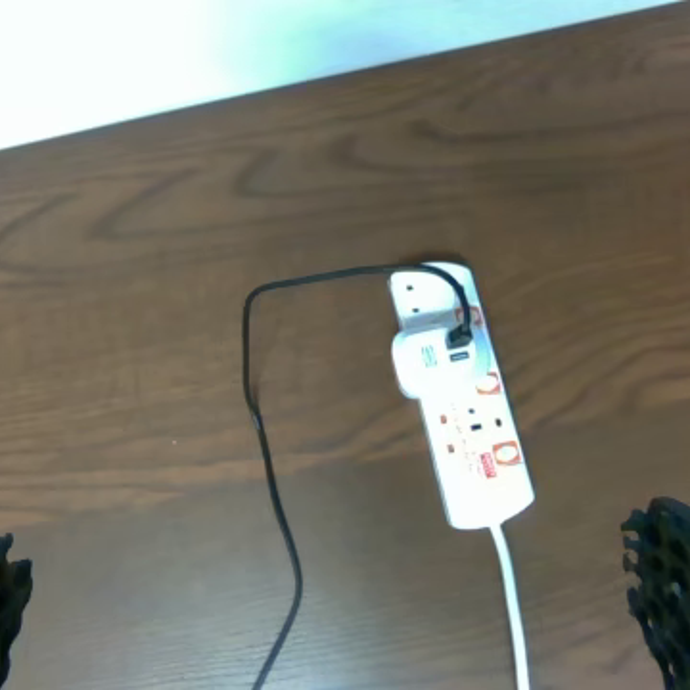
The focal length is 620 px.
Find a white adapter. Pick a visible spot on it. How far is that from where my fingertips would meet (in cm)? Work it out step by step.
Where the fingertips would meet: at (299, 570), depth ≈ 9.5 cm
White adapter: at (449, 376), depth ≈ 44.4 cm
Forward = object depth - fingertip depth = 44.4 - 9.5 = 34.9 cm
Right of the fingertips ≈ 10.6 cm
Down from the fingertips ≈ -1.0 cm
Total distance = √(forward² + right² + down²) = √(34.9² + 10.6² + (-1.0)²) = 36.5 cm
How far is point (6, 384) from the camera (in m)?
0.535
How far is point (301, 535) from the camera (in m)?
0.484
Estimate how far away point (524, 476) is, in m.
0.458
